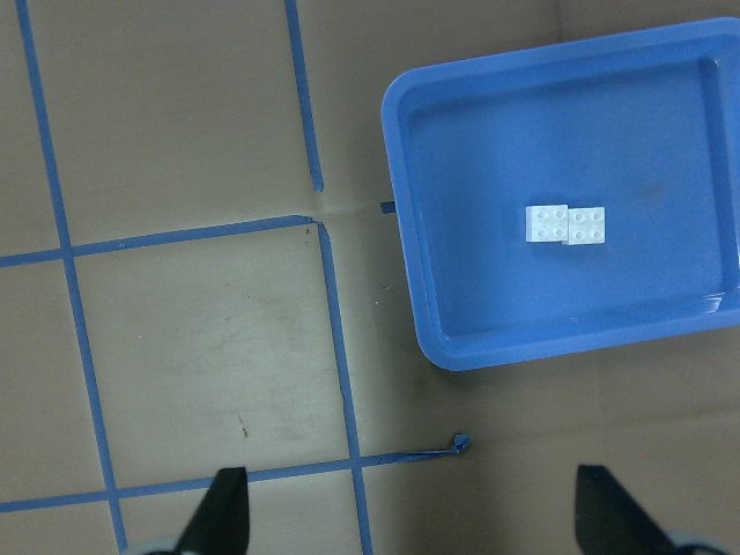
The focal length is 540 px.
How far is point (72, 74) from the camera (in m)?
0.48
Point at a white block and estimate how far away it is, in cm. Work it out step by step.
Pixel: (546, 220)
Edge pixels: (526, 223), (567, 223)
Apparent span = 567 − 526 = 41 px
Actual span ≈ 3.5 cm
Distance from the camera = focal length × actual span ÷ apparent span = 540 × 3.5 ÷ 41 = 46.1 cm
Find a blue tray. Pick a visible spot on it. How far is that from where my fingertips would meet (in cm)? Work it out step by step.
Where the fingertips would meet: pixel (414, 472), depth ≈ 16.0 cm
Blue tray: pixel (620, 121), depth ≈ 48.8 cm
Ahead = object depth − fingertip depth = 48.8 − 16.0 = 32.8 cm
Right of the fingertips ≈ 21.3 cm
Down from the fingertips ≈ -20.1 cm
Straight-line distance = √(ahead² + right² + down²) = √(32.8² + 21.3² + (-20.1)²) = 44.0 cm
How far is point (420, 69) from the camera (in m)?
0.45
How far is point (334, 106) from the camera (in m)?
0.49
